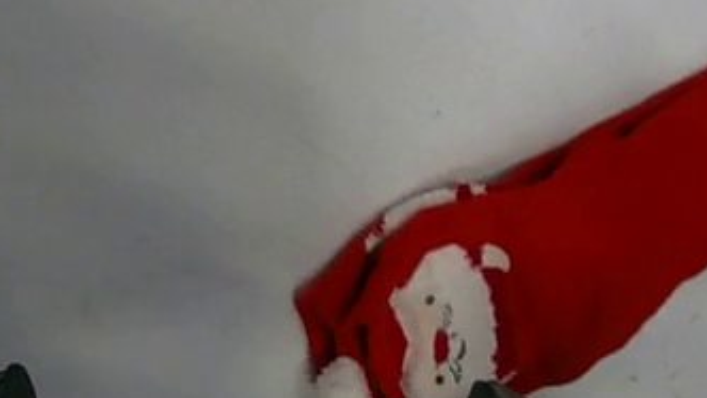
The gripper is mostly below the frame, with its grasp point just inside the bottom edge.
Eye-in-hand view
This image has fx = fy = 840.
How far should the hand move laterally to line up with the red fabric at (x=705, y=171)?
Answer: Right 15.4 cm.
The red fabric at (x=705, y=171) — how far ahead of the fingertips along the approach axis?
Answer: 14.0 cm.
